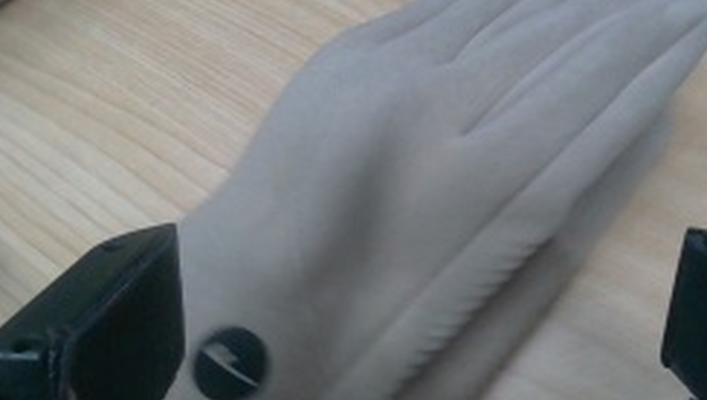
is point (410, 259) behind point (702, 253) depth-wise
yes
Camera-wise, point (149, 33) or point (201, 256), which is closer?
Point (201, 256), I think.
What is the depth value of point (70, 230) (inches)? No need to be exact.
Its depth is about 8 inches.
